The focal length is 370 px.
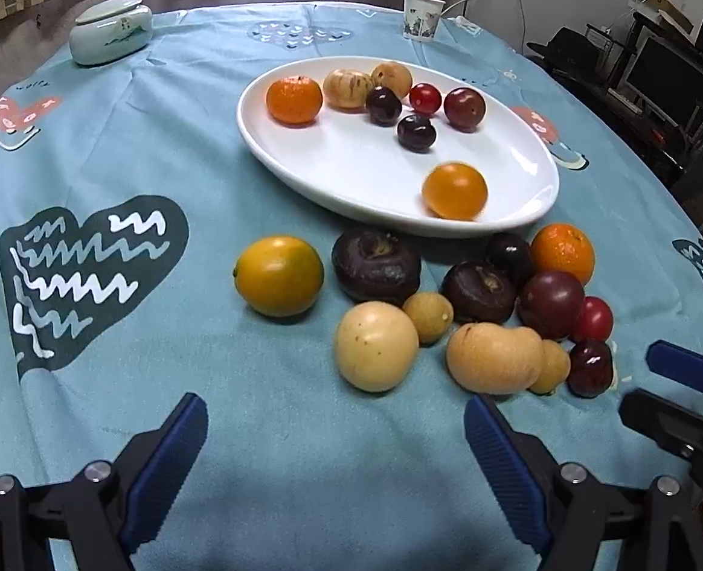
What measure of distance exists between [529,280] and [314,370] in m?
0.125

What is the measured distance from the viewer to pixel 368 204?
0.188m

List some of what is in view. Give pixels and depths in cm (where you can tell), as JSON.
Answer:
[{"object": "monitor", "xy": [673, 82]}, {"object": "yellow citrus", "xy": [279, 275], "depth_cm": 16.1}, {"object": "white plate", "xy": [347, 178], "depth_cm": 24.7}, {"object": "pale round fruit", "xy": [375, 354], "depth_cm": 14.3}, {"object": "mandarin", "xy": [294, 100], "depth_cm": 25.9}, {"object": "lidded ceramic jar", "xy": [112, 31], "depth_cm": 34.3}]

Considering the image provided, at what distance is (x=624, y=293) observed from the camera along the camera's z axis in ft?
0.762

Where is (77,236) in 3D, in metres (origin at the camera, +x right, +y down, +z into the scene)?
(-0.174, -0.033, 0.188)

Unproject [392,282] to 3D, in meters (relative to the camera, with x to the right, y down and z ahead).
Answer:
(0.020, -0.002, 0.181)

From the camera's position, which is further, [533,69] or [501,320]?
[533,69]

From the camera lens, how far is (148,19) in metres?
0.388

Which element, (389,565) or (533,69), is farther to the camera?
(533,69)

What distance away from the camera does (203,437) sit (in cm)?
10.4

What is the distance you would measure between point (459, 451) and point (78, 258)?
0.764 feet

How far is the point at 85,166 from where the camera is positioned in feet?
0.758

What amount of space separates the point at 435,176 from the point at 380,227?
55mm

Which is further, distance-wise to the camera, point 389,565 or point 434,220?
point 434,220

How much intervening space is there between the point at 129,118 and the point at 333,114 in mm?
193

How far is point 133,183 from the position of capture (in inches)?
8.87

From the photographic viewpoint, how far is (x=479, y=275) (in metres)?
0.192

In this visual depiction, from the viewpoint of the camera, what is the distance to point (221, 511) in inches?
4.69
